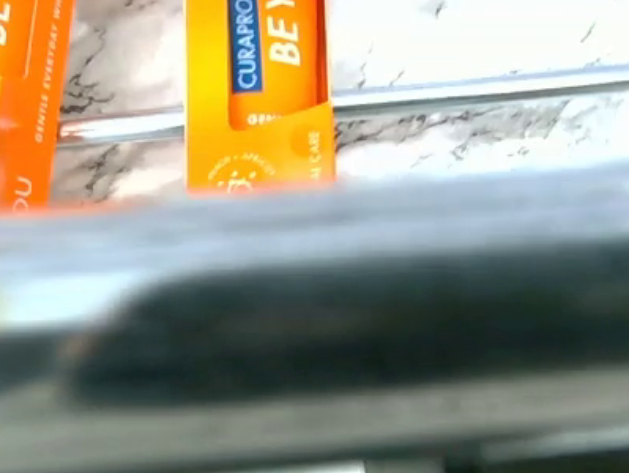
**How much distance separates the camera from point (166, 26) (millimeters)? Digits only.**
217

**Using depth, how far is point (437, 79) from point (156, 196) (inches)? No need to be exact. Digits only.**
4

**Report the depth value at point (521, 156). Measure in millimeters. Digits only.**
216

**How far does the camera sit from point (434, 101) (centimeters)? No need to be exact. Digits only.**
21

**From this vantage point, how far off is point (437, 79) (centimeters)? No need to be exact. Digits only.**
22

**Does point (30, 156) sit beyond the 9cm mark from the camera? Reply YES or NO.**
YES.

